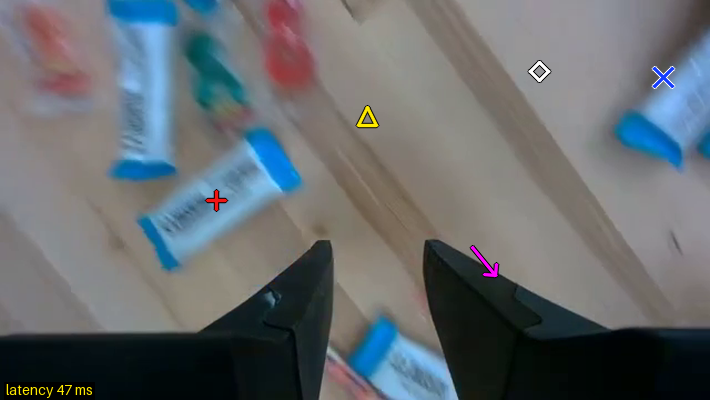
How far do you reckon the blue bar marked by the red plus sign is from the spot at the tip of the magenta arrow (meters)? About 0.148 m.
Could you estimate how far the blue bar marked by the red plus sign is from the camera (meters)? About 0.186 m.
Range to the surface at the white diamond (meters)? About 0.173 m.
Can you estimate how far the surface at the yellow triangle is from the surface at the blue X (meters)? About 0.140 m.
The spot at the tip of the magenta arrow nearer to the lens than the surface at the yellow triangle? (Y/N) Y.
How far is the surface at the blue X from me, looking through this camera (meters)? About 0.167 m.
